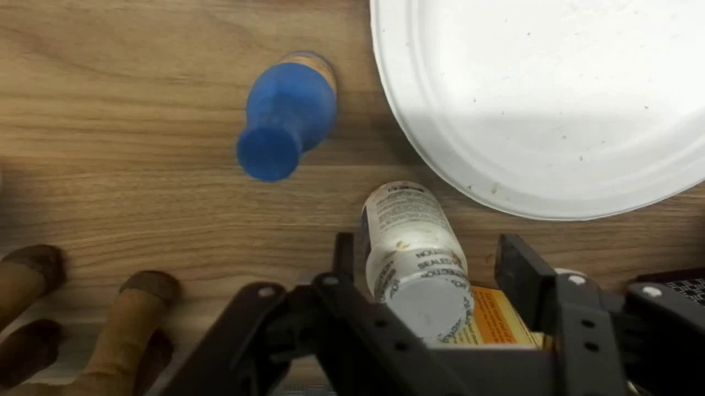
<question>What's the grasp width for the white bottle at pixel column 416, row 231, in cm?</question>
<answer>4.3</answer>
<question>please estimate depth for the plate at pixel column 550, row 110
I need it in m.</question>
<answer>0.212</answer>
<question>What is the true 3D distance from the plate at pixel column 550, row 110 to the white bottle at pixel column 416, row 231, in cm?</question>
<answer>10.5</answer>
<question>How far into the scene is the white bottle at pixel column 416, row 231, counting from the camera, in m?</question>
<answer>0.173</answer>
